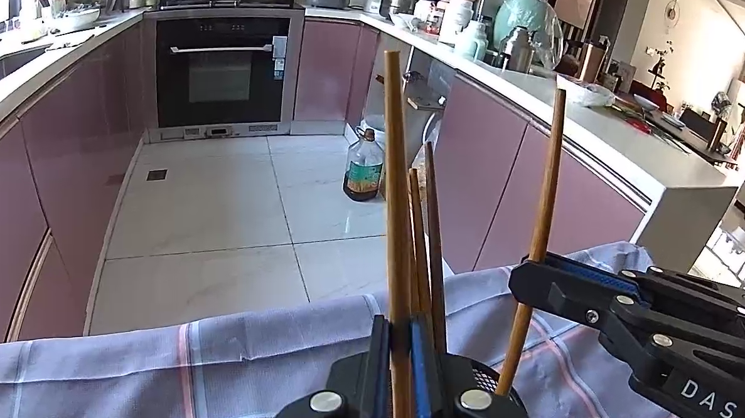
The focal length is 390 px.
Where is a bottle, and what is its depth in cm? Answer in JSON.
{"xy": [364, 162], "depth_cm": 175.4}
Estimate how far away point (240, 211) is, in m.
1.607
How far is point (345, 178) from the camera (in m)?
1.827
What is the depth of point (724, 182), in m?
0.824
